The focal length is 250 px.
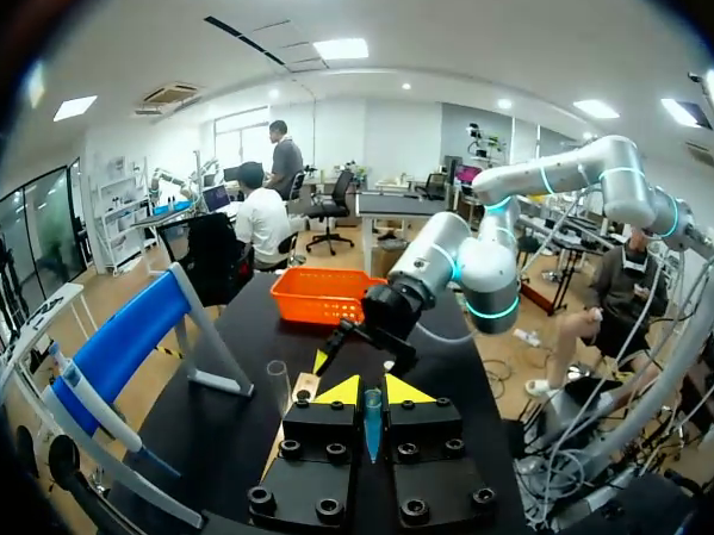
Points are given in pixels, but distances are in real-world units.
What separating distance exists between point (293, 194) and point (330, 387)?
2.39 m

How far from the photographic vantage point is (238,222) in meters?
1.61

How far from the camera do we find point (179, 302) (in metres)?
0.31

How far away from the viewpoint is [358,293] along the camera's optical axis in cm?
72.0

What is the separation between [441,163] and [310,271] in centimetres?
492.0

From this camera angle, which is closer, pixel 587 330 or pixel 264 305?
pixel 264 305

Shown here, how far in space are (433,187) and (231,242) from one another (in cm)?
410.7

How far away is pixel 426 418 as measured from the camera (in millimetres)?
69

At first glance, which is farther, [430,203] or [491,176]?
[430,203]

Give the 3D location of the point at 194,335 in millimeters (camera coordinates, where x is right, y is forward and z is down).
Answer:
(-1280, 1641, 507)

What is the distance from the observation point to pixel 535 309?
1.96 metres

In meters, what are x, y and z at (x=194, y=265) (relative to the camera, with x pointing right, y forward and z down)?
(-0.945, 1.259, -0.028)

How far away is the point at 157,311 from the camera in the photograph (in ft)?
0.86

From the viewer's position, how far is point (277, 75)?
2899 mm

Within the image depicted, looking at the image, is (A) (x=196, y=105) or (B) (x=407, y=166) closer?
(A) (x=196, y=105)

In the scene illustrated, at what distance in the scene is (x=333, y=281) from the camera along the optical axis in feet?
2.36

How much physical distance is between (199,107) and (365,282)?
505.1cm

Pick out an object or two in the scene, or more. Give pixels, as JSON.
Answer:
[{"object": "orange bin", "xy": [322, 294]}]
